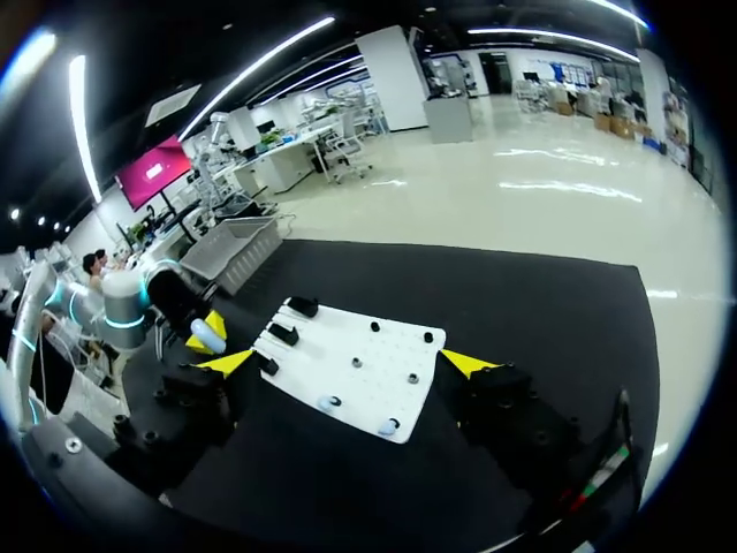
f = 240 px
- distance from camera to the spot at (381, 219): 2.15 m.
- the spot at (496, 349) vs the spot at (366, 252) nearer camera: The spot at (496, 349).
- the spot at (294, 201) rearward offset from the spot at (561, 303): 3.06 m.
